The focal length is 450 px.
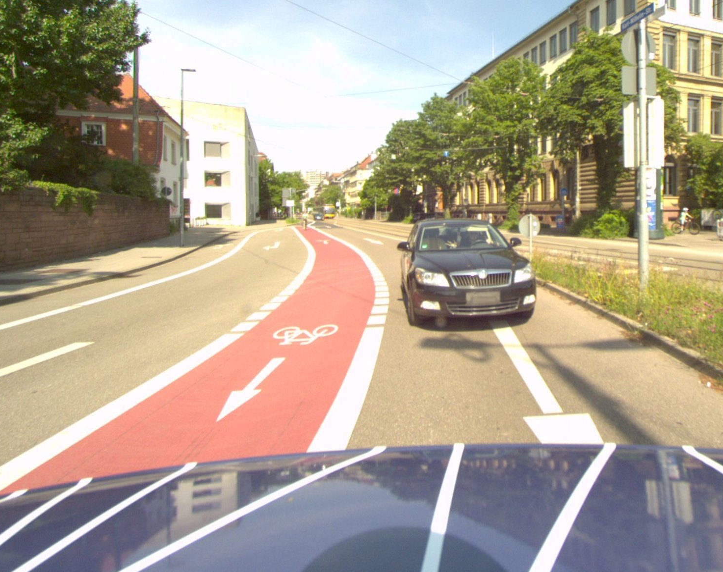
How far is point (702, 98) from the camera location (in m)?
27.0

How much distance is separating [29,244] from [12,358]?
1024 centimetres

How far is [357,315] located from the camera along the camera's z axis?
7.78m

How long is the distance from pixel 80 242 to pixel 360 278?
469 inches

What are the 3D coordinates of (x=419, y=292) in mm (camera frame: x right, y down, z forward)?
(794, 79, 5824)

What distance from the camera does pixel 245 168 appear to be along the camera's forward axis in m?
54.2

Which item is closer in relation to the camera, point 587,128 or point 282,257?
point 282,257

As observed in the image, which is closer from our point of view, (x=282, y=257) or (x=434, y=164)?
(x=282, y=257)

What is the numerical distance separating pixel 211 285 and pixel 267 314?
15.0 ft

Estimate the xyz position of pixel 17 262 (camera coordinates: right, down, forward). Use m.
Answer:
(-9.34, -0.84, 15.12)

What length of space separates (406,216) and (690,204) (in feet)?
169

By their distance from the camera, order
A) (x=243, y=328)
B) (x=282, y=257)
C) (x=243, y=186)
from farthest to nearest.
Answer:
1. (x=243, y=186)
2. (x=282, y=257)
3. (x=243, y=328)

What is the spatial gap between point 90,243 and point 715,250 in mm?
25234

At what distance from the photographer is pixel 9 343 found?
778cm

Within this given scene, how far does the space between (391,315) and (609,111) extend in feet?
65.2

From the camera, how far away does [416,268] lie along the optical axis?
249 inches

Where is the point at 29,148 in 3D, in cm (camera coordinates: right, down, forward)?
(-1052, -467, 1695)

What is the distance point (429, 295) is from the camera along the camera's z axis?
5.74 m

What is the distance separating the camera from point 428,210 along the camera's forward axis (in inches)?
2678

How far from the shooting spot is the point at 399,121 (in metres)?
65.5

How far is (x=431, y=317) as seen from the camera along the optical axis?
5.49 m

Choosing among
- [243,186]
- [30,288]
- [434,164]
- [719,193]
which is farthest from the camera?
[243,186]
